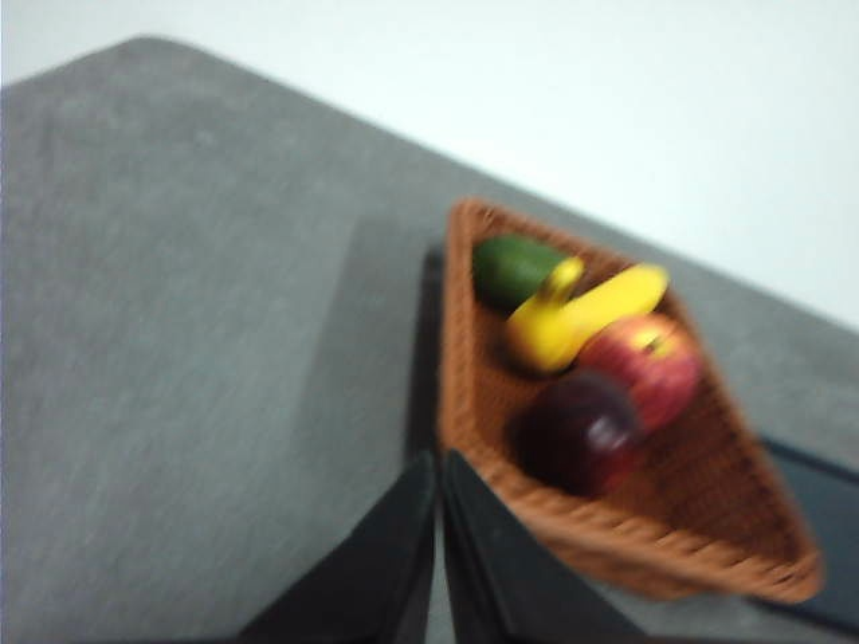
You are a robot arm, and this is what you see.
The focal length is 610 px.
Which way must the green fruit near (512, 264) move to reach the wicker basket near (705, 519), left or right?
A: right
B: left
A
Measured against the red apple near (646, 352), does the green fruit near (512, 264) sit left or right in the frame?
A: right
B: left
B
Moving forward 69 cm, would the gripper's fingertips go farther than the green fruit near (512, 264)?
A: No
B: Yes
B
